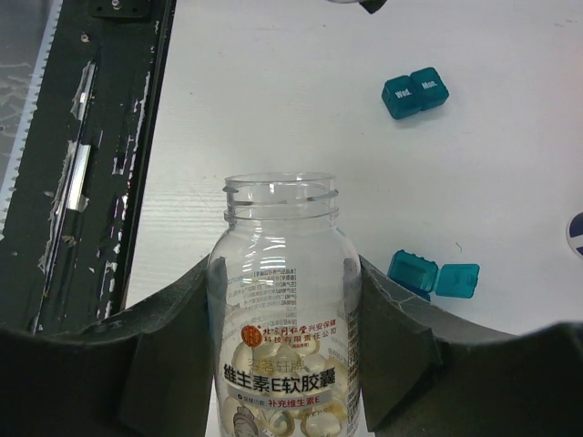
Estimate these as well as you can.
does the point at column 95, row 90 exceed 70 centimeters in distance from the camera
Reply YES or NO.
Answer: NO
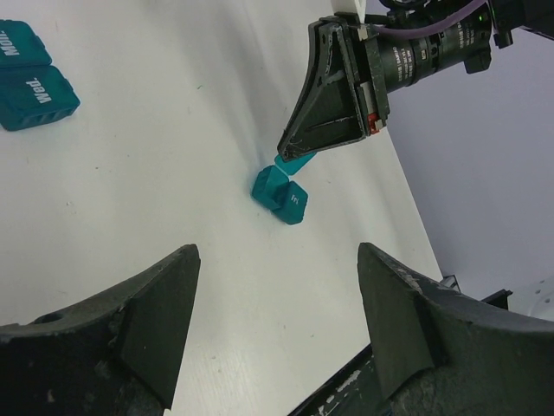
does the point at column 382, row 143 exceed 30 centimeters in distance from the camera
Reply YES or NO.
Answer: YES
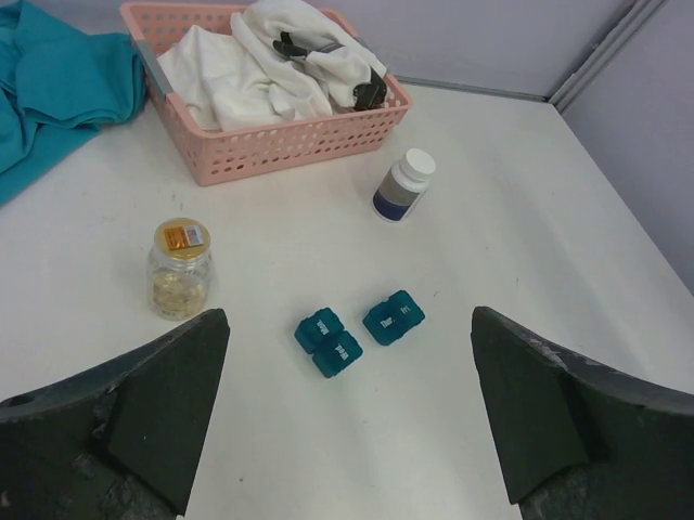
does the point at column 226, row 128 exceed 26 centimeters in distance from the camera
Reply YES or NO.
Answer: YES
